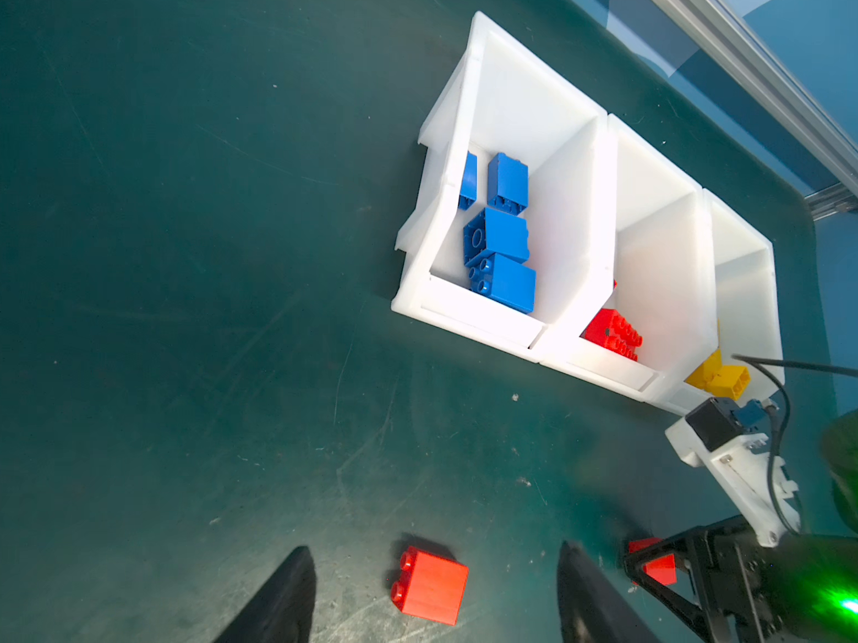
> If the arm must grab whichever item is horizontally nearer the left edge of the image, which does it take, the blue brick located at (502, 279) or the yellow brick located at (730, 383)?
The blue brick.
> Once the image is turned upside down by a half-turn rotation, is the yellow brick located at (730, 383) on the left or right of the blue lego located at (509, 174)?
Left.
